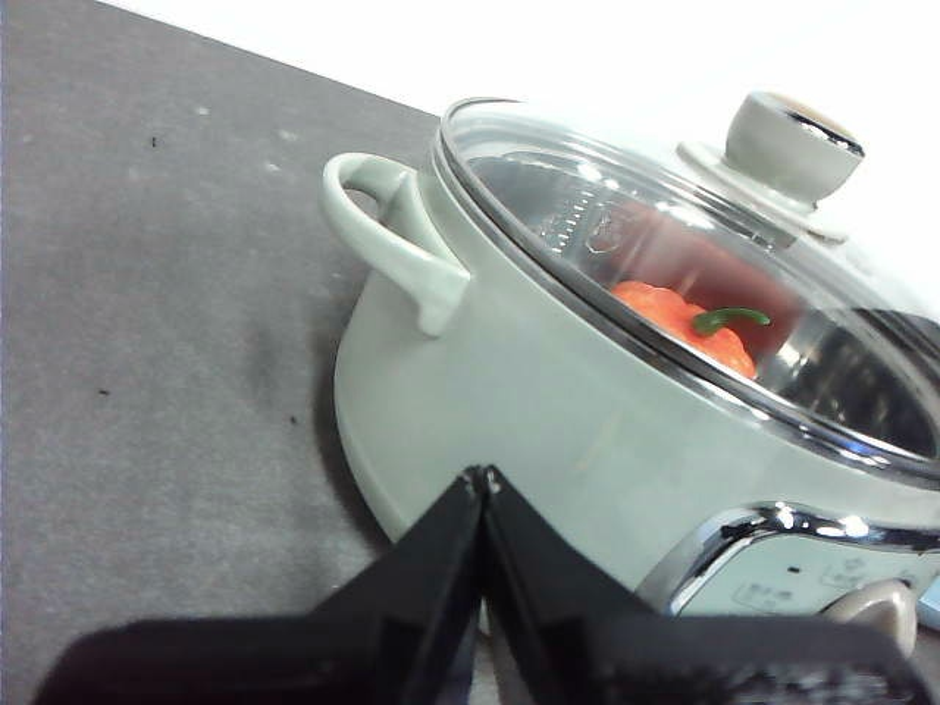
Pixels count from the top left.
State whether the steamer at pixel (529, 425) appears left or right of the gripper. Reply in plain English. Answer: In this image, the steamer at pixel (529, 425) sits on the gripper's right.
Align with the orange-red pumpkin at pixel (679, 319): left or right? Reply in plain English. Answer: To line up with the orange-red pumpkin at pixel (679, 319), the gripper must shift right.
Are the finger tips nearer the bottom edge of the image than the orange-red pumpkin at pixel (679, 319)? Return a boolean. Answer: True.
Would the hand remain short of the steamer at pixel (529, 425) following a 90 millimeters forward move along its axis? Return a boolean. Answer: false
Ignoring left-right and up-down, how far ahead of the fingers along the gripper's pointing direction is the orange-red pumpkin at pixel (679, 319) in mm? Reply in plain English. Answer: Measured along the approach axis, the fingertips are short of the orange-red pumpkin at pixel (679, 319) by 162 millimeters.
